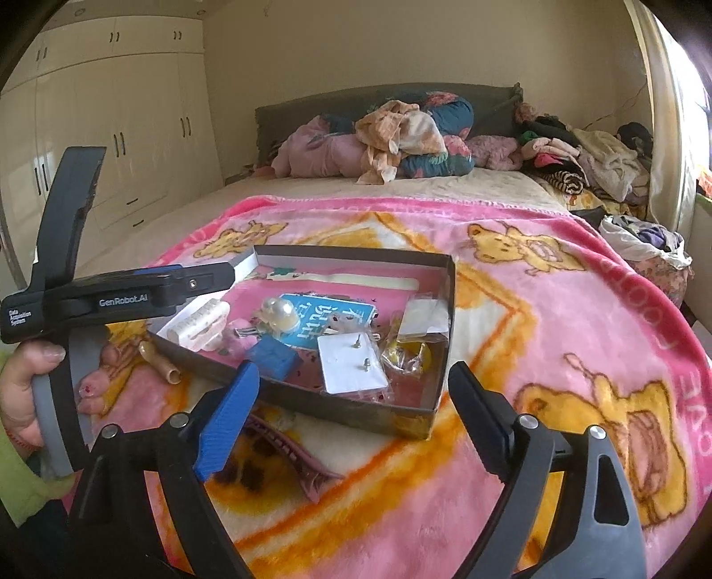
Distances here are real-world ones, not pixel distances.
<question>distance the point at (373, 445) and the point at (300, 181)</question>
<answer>around 135.7 cm</answer>
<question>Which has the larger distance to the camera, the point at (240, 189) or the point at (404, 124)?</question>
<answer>the point at (240, 189)</answer>
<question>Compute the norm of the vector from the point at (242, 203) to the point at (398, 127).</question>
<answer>around 73.0 cm</answer>
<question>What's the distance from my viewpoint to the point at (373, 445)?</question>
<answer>around 16.9 cm</answer>
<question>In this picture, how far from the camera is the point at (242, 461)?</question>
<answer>around 15.9 cm</answer>
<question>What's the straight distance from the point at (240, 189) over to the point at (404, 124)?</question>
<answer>around 97.4 cm</answer>
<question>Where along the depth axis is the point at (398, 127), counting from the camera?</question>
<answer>around 100.7 cm</answer>
